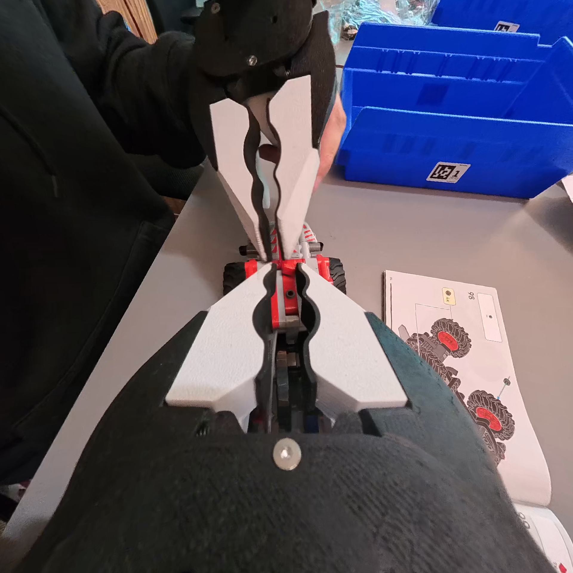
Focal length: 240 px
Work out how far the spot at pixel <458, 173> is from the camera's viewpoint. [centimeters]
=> About 31.4 cm.
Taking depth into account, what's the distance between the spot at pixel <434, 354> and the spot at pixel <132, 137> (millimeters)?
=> About 446 mm.
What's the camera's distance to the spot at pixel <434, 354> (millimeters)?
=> About 241 mm.
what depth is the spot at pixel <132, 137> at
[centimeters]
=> About 31.7 cm.
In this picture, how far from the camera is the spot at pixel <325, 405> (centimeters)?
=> About 7.2 cm.
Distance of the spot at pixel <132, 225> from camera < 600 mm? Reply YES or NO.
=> YES.
